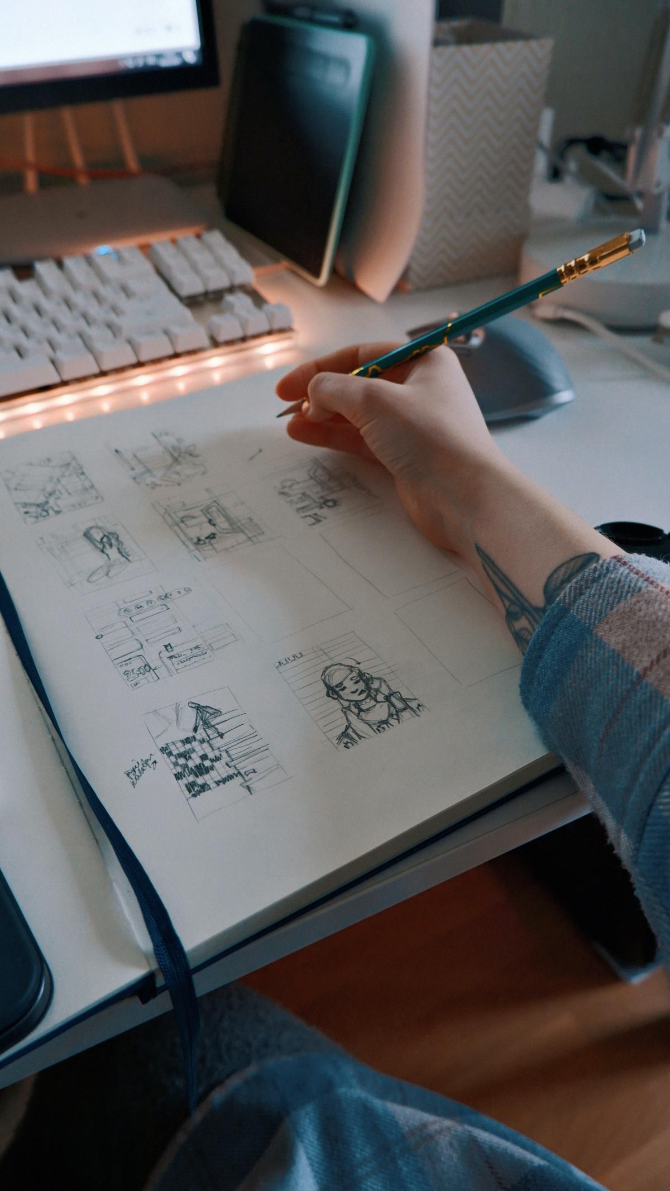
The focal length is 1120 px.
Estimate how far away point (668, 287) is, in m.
1.018
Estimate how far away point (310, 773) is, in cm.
67.0
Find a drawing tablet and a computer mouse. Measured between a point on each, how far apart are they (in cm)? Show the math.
Drawing tablet: at (294, 136), depth ≈ 110.2 cm
Computer mouse: at (514, 369), depth ≈ 93.3 cm
Offset across the image ≈ 32.4 cm
Depth offset = 110.2 - 93.3 = 16.9 cm
Straight-line distance = √(offset across the image² + depth offset²) = √(32.4² + 16.9²) = 36.5 cm
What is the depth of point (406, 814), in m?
0.647
